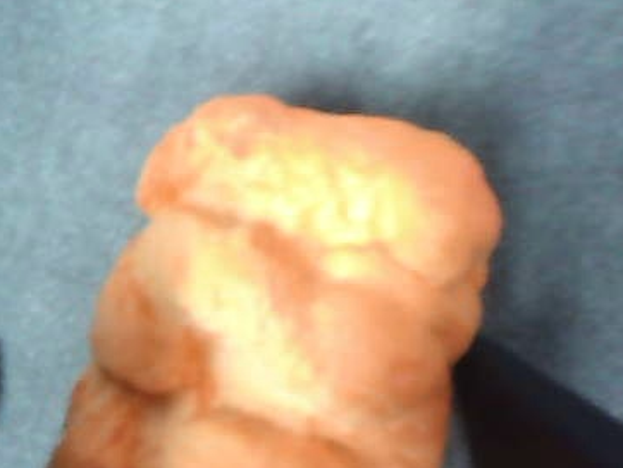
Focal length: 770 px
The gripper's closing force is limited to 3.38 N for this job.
distance camera the golden-orange lumpy loaf @ <276, 346>
Answer: That's 100 mm.
How far to the left or right of where the gripper is pointing is the golden-orange lumpy loaf @ <276, 346>?
Answer: My estimate is 6 mm right.
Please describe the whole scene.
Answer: A lumpy orange and yellow object that looks like a bread loaf extends up from the bottom of the view. Behind it is a plain blue-grey surface, with a dark shape at the lower right.
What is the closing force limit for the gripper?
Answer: The closing force limit is 3.38 N.
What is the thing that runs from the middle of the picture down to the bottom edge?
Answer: It is a lumpy, golden-orange object that looks like a loaf of bread.
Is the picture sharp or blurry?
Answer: Blurry and soft
